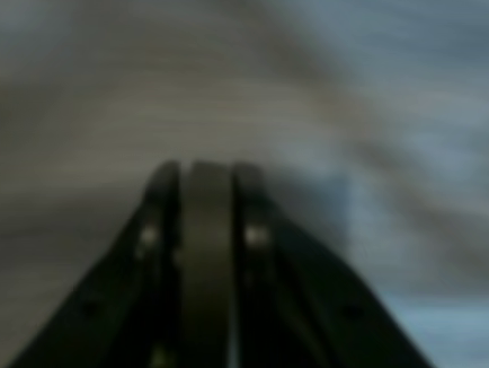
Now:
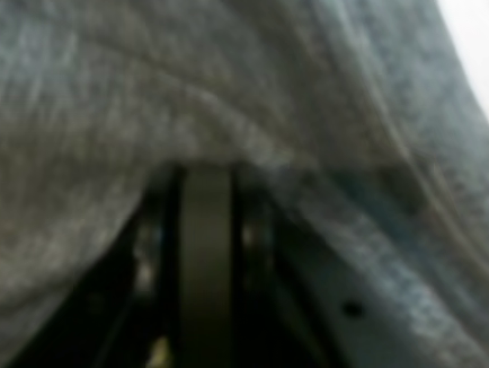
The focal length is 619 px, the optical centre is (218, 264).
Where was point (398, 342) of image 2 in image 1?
on the gripper
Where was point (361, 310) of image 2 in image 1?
on the gripper
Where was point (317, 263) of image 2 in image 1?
on the gripper
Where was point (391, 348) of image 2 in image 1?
on the gripper
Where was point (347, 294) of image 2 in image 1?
on the gripper
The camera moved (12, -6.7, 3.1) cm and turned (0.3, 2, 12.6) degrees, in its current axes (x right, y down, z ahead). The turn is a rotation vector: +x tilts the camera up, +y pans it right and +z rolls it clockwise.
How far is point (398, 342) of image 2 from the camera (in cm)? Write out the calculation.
Match in image 1: it moves with the camera, so can't triangulate
Depth by eye ≈ 7.8 cm
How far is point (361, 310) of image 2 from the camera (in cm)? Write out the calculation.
Match in image 1: it moves with the camera, so can't triangulate
Depth by eye ≈ 8.4 cm
